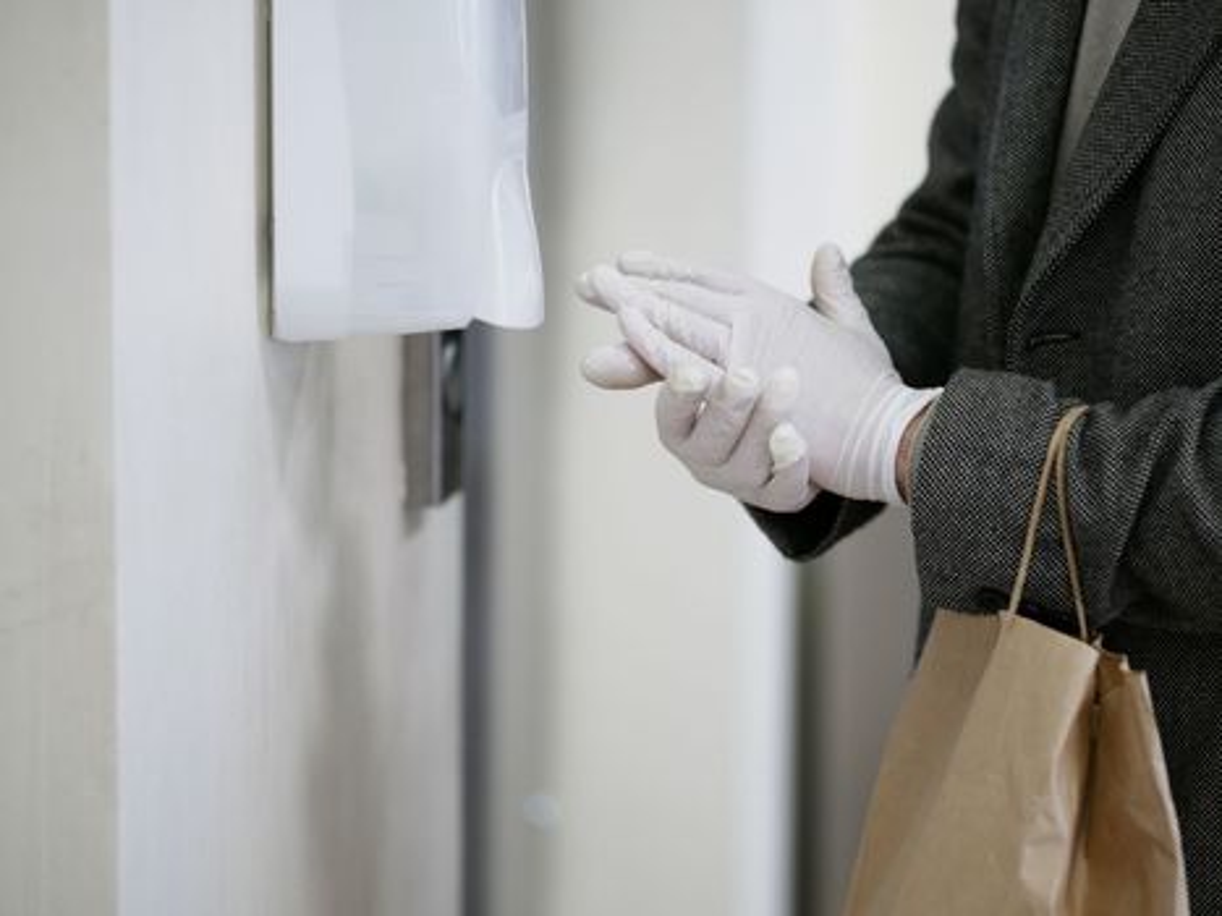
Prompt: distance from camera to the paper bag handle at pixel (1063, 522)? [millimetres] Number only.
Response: 1245

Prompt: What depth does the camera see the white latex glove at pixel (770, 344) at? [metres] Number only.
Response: 1.334

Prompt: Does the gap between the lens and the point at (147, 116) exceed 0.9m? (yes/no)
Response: yes

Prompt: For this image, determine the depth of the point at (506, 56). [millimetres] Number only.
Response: 1336

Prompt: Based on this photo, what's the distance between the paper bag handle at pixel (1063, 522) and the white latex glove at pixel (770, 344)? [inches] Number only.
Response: 8.2

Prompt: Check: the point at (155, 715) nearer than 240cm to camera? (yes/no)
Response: yes

